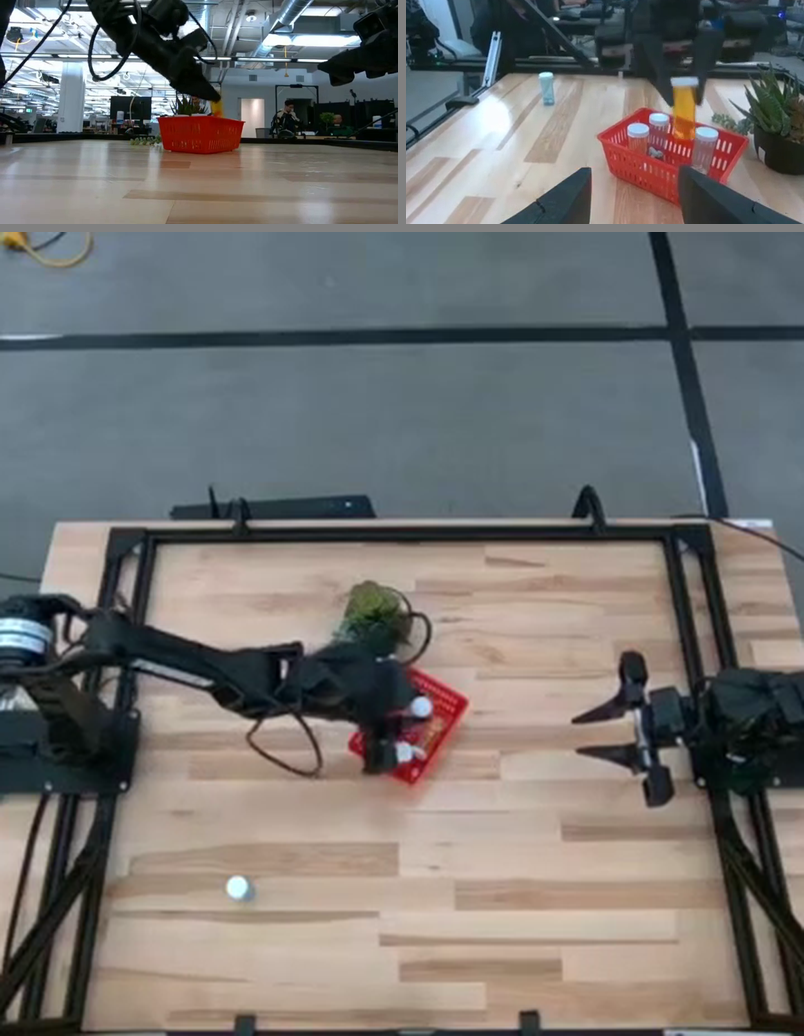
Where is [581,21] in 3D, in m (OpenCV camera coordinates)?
(-0.098, -0.377, 1.188)

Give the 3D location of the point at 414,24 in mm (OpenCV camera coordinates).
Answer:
(-491, -224, 728)

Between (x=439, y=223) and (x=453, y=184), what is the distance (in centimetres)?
6.5

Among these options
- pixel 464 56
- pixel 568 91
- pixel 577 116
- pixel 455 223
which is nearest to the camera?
pixel 455 223

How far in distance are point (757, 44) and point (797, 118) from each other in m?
0.098

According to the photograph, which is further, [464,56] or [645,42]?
[464,56]

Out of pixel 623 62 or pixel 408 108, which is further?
pixel 408 108

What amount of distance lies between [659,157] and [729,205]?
309 mm

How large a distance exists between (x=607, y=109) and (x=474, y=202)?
300 millimetres

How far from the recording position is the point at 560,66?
755mm

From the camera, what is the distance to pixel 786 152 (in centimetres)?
32.9

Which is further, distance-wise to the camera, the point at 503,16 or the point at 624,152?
the point at 503,16

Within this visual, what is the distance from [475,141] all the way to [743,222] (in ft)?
1.452

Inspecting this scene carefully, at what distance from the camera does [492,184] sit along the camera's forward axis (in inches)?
13.43

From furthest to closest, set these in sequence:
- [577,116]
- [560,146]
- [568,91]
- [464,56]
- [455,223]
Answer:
[464,56] → [568,91] → [577,116] → [560,146] → [455,223]

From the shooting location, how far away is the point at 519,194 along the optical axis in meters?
0.325

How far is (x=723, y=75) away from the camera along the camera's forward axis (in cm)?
72.5

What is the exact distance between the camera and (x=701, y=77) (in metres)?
0.288

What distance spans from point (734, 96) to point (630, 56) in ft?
1.225

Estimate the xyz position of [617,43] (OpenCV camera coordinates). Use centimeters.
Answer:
(1.4, -7.7, 31.6)

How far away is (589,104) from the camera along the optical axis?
568 mm

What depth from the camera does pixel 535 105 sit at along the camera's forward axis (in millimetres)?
560

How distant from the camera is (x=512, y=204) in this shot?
0.310 meters
